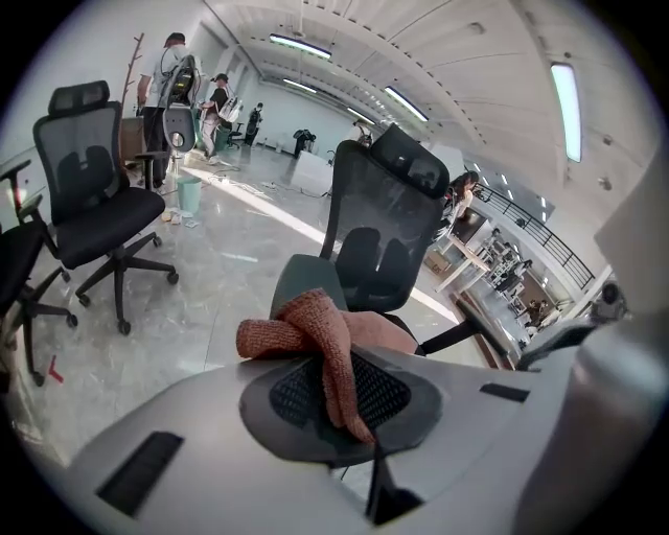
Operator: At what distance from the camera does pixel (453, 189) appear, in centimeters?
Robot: ~146.6 centimeters
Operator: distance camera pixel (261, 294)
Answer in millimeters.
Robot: ~964 millimeters
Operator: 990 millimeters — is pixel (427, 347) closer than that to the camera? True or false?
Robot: true
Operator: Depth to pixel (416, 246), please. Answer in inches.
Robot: ~24.1 inches
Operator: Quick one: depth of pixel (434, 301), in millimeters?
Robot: ~1953 millimeters
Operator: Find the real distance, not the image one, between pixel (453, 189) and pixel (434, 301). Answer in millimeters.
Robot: ~1461 millimeters
